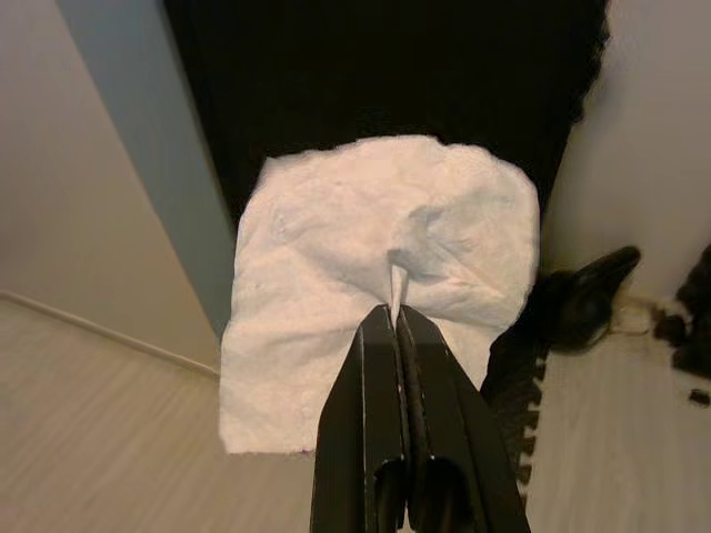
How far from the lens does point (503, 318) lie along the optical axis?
0.13 metres

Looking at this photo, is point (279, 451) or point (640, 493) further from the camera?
point (640, 493)

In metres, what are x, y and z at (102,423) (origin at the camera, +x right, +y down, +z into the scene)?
(-0.552, 0.349, 0.978)

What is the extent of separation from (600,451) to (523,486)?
0.572 feet

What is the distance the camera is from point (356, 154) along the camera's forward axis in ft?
0.44

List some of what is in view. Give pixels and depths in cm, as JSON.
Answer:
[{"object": "white paper towel", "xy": [366, 277], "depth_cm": 12.1}]

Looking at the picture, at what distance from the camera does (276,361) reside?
4.76 inches

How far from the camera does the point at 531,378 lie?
3.114ft

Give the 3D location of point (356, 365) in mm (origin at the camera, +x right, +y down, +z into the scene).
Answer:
(0, 20, 87)

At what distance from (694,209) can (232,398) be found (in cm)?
96.5

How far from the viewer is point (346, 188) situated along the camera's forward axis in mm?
129

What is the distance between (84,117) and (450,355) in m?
0.64

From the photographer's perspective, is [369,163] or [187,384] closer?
[369,163]

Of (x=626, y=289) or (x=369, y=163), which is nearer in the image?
(x=369, y=163)

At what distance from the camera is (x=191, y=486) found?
2.831 ft

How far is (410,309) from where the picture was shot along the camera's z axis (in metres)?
0.11

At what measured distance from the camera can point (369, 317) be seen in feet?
0.35

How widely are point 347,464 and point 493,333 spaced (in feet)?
0.25
